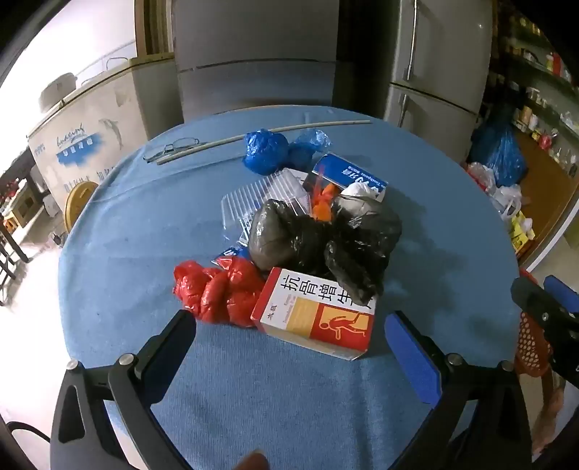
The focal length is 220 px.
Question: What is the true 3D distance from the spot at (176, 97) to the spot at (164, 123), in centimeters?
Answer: 20.7

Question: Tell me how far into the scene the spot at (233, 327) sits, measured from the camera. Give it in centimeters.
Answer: 17.9

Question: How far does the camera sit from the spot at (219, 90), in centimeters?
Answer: 61.9

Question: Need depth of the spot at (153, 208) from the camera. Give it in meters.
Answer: 0.281

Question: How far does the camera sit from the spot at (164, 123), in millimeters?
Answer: 869

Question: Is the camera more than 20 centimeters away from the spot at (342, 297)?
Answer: Nope.

